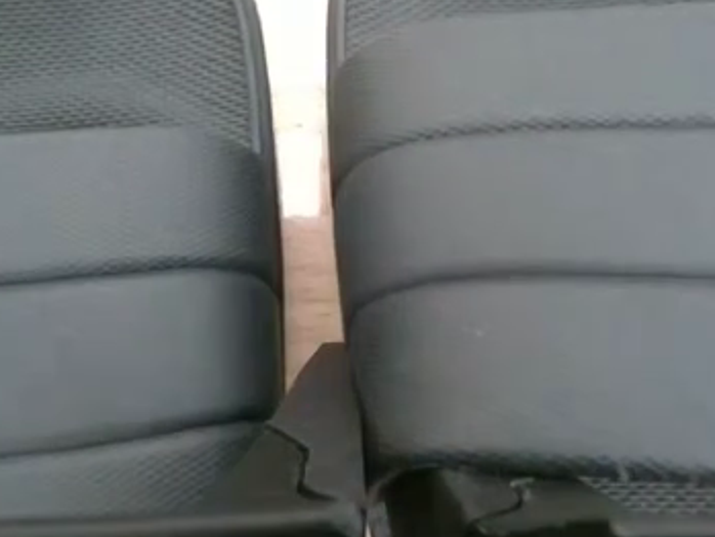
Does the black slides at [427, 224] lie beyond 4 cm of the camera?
Yes
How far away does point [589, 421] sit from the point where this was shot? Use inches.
Approximately 3 in
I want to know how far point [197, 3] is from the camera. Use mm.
Approximately 123 mm
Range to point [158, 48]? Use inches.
Approximately 5 in
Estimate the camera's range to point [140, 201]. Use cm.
Approximately 9 cm
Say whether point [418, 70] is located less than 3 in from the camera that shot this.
No
